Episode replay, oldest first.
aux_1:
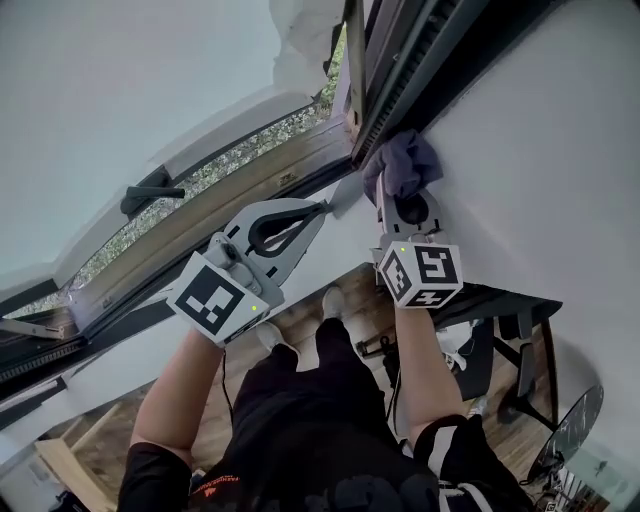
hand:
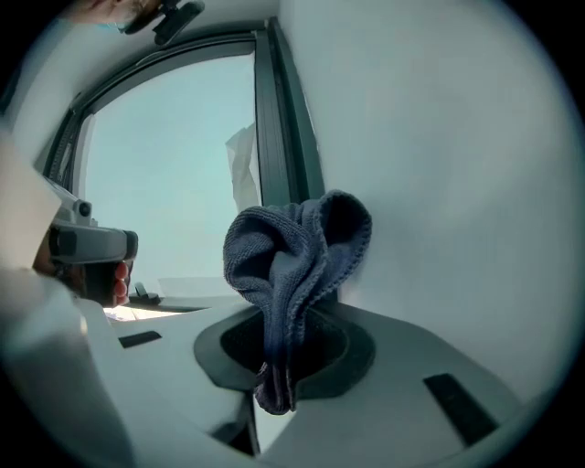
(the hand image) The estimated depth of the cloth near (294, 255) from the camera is 9 centimetres.
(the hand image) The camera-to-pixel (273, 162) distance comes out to 16 centimetres.
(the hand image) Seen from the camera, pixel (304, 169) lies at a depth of 14 centimetres.
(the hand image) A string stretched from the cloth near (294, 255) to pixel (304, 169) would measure 10 centimetres.
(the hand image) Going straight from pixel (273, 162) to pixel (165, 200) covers 33 centimetres.
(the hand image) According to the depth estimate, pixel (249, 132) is 26 centimetres from the camera.
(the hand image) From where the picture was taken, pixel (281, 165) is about 16 centimetres away.
